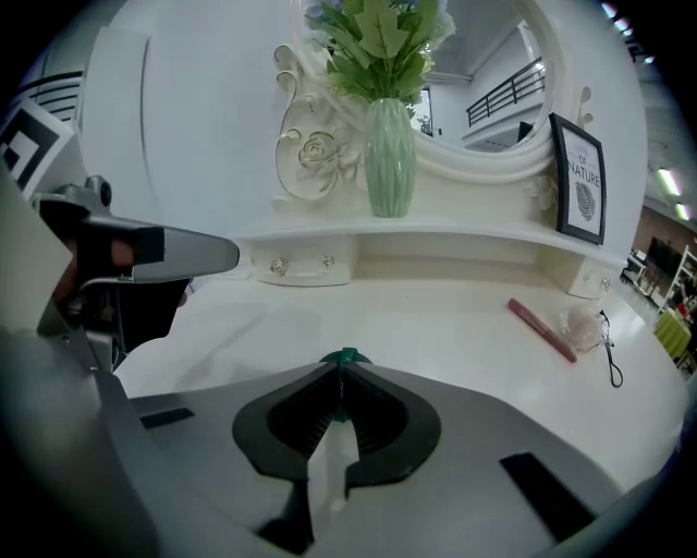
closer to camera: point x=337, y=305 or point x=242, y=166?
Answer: point x=337, y=305
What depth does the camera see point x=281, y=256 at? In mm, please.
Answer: 213
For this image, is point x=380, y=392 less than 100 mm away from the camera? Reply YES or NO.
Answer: YES
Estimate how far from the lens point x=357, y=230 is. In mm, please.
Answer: 170
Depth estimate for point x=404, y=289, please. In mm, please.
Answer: 215
